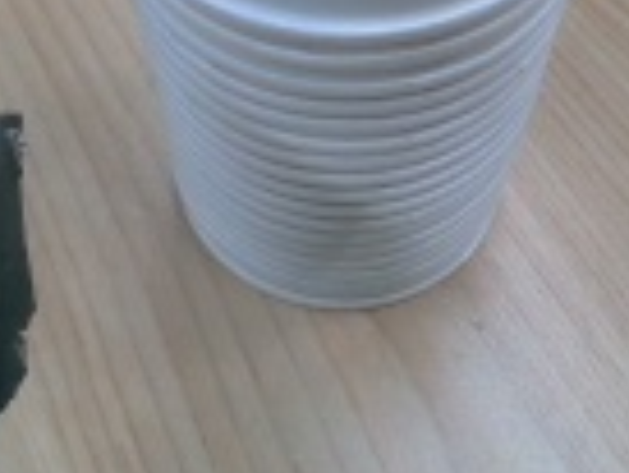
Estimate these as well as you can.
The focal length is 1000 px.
The camera is separated from the surface at 300,443 by 200 millimeters.
The range from the camera to the surface at 337,61 is 131 millimeters.
The depth of the surface at 2,39 minus the depth of the surface at 75,411 comes out to 39 millimeters.
